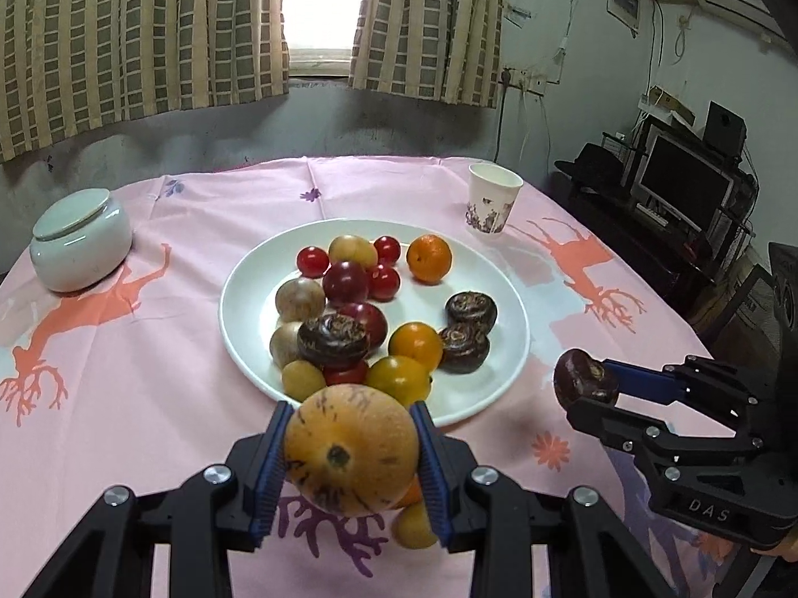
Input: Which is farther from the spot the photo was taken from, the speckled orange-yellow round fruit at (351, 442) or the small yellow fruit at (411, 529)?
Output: small yellow fruit
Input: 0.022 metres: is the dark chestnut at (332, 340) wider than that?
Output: Yes
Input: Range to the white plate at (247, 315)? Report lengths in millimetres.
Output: 277
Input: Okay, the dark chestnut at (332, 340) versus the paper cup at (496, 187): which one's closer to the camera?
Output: dark chestnut
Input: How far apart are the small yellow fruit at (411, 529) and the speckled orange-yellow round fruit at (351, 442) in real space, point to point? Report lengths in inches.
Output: 4
